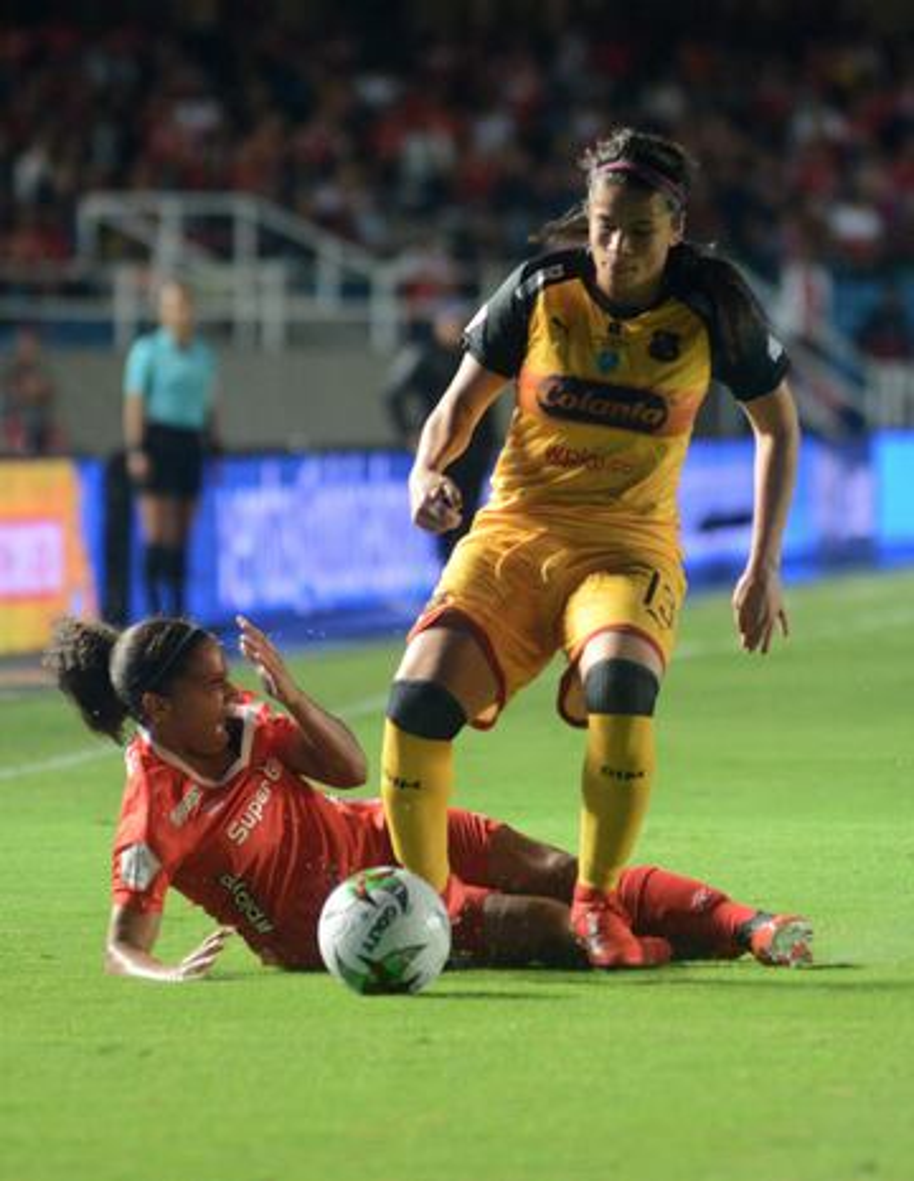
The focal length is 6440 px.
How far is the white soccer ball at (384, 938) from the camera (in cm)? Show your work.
Edge pixels: (317, 930), (451, 930)
True size ≈ 30.5 cm
Size in pixels = 451 - 317 = 134 px
Depth = focal length · true size / size in pixels = 6440 · 30.5 / 134 = 1465.8 cm
